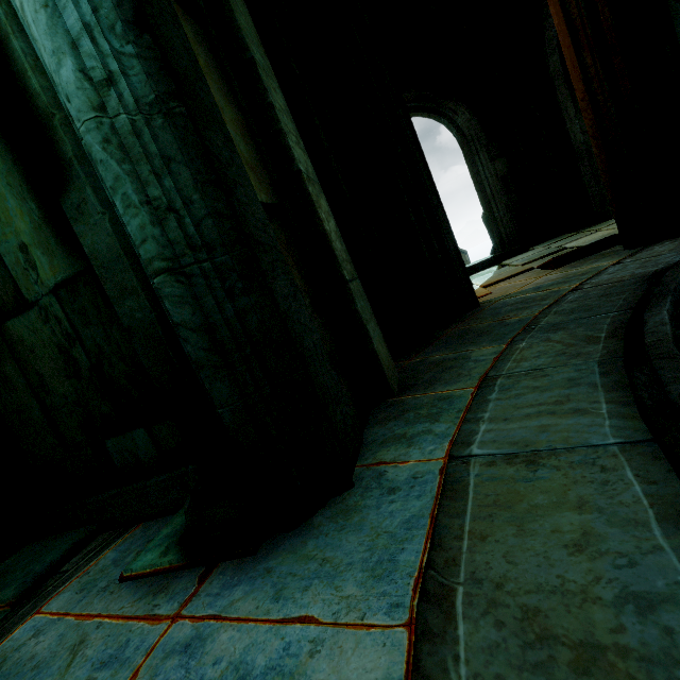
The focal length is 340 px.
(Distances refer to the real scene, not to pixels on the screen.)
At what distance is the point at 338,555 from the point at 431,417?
38.0 inches

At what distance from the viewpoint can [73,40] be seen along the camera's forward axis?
125cm

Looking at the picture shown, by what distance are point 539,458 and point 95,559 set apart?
2.45 meters

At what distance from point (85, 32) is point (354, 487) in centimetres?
211

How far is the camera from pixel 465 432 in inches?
64.8

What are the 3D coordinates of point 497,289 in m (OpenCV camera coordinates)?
(2.30, -0.74, 4.96)

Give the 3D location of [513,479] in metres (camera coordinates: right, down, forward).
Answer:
(0.62, 0.50, 1.22)

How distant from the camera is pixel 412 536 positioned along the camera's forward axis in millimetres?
1166

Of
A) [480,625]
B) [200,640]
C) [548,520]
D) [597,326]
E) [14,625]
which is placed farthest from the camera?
[597,326]

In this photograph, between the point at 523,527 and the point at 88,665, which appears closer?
the point at 523,527

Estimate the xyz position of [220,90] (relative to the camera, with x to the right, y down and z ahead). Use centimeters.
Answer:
(-69, -144, 196)

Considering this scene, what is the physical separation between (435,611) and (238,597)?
74 cm

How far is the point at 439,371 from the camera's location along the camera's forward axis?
264cm

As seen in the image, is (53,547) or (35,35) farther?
(53,547)

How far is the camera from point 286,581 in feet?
3.96

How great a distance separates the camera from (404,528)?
1215 millimetres

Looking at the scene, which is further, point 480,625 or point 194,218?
point 194,218

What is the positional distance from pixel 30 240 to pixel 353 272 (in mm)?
2197

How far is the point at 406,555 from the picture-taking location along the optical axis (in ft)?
3.61

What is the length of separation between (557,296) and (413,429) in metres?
2.35

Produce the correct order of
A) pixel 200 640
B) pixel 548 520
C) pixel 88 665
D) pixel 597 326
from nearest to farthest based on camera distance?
pixel 548 520 → pixel 200 640 → pixel 88 665 → pixel 597 326

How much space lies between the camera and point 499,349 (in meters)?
2.56

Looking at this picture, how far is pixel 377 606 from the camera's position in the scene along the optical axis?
3.19 feet
